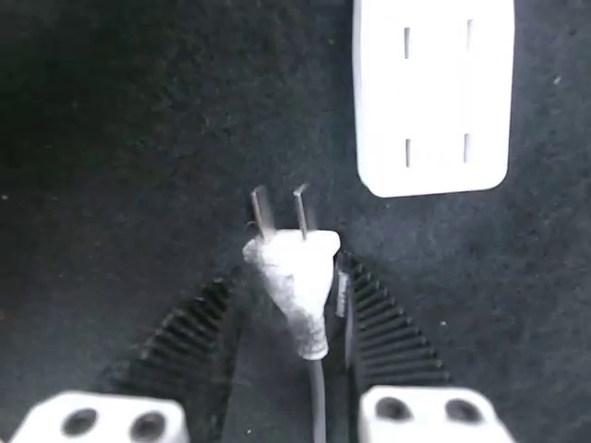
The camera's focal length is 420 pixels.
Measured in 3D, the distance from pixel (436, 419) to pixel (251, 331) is 2.6 inches.
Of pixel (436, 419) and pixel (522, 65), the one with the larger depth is pixel (522, 65).
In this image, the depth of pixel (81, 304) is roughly 4.9 inches.
